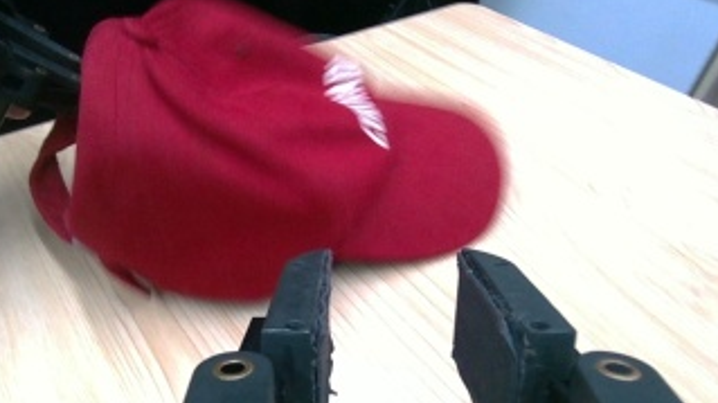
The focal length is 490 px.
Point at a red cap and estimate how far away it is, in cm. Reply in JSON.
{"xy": [253, 163], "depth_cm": 22.6}
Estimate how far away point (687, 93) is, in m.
1.221
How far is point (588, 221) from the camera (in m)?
0.312
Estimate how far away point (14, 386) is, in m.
0.221
